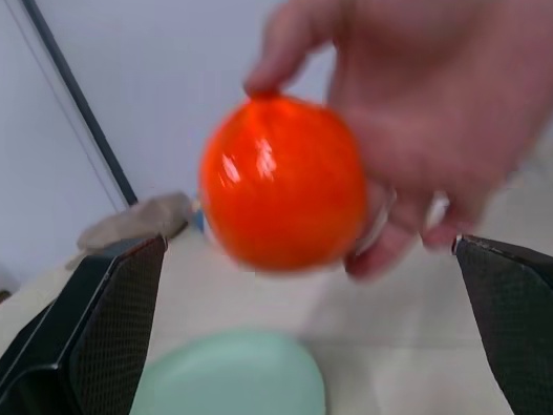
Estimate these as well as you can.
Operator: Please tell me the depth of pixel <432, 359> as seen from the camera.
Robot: 10.8 inches
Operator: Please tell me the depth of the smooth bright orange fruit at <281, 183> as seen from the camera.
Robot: 4.9 inches
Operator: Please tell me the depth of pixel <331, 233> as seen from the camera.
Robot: 5.2 inches
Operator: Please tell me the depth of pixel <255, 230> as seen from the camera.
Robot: 5.0 inches
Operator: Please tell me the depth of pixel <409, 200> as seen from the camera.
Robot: 6.5 inches
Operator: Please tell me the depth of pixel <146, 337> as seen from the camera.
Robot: 3.3 inches
